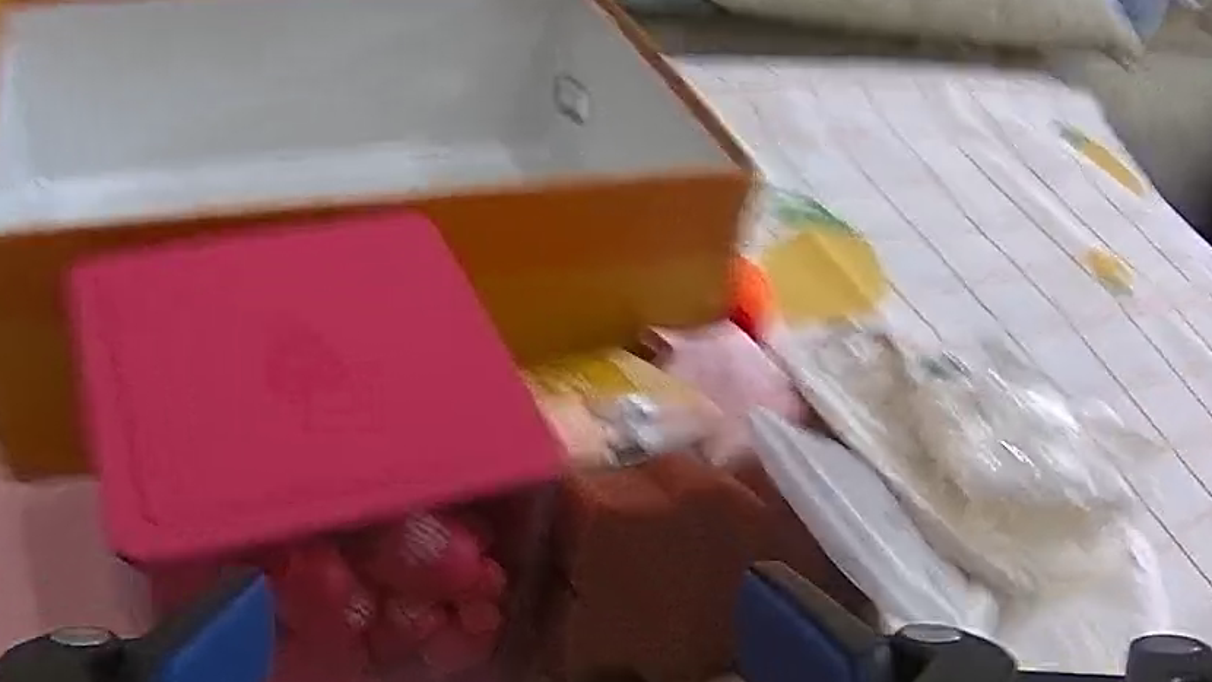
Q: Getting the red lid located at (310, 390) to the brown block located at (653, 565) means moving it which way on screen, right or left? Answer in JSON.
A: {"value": "right"}
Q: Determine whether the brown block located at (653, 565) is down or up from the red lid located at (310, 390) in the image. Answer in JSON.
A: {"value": "down"}
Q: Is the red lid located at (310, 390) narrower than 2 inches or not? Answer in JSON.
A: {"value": false}
